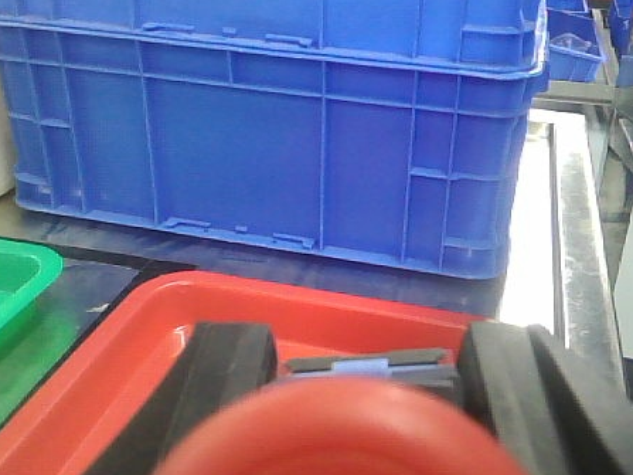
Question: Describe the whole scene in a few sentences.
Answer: Two dark gripper fingers reach over a red tray, with a blurry rounded red shape in front of them and a grey item between them. Large stacked blue plastic crates stand behind the tray, and part of a green tray shows on the left. A shiny metallic surface runs along the right side, with more blue containers in the background.

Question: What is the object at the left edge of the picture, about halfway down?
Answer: It is part of a green plastic tray.

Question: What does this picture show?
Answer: It shows a close view of a gripper over a red tray, with big blue plastic crates behind it and part of a green tray to the side.

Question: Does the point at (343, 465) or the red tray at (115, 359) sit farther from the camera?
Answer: My answer is the red tray.

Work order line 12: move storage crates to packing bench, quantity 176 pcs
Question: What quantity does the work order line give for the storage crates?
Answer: 176 pcs

